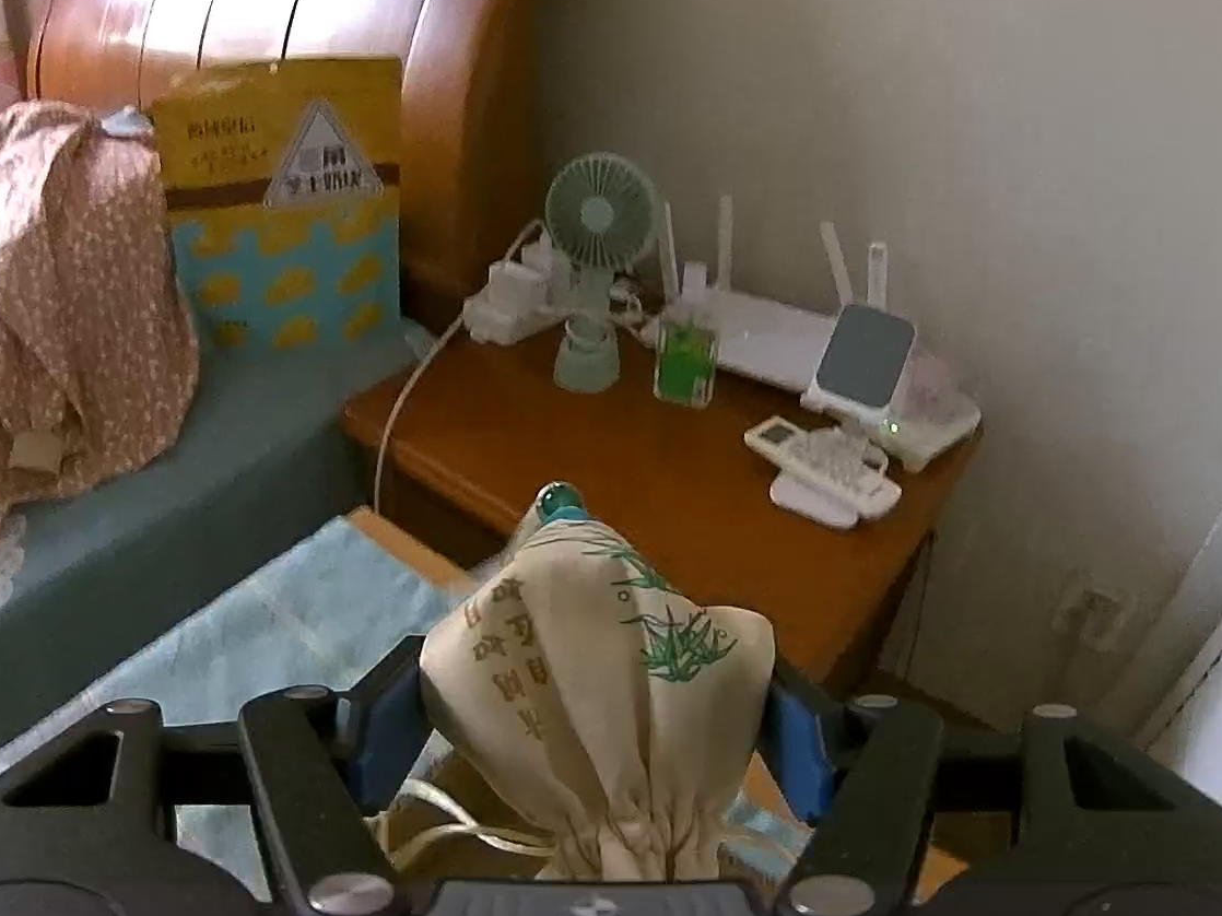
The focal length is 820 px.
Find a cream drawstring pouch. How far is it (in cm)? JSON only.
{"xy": [607, 705], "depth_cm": 11.3}
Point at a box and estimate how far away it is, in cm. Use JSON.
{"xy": [279, 157], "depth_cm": 72.5}
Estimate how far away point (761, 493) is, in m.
0.653
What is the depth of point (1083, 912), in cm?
4.9
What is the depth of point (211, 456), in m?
0.707
